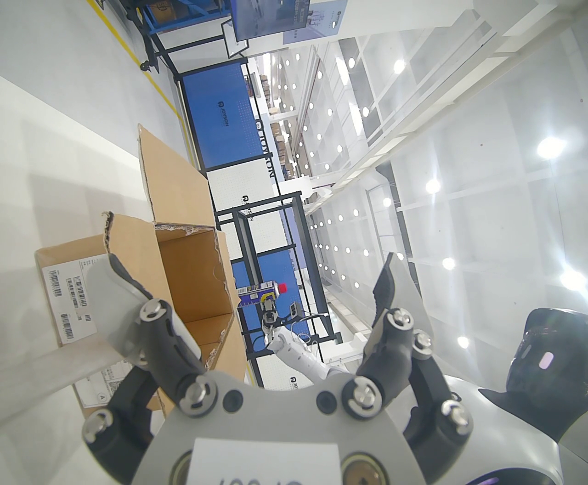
Prompt: Measure how far point (42, 191) and point (500, 329) are from each other. Use feet.
Response: About 18.7 feet.

Prompt: How far does point (467, 317) lie from the point of view of this shot? Use feet.
Response: About 14.2 feet.

Prompt: What distance separates point (447, 336) from the camera? Use feet.
Response: About 16.1 feet.

Prompt: What's the camera's distance to point (500, 329)? Use feet.
Response: About 12.1 feet.

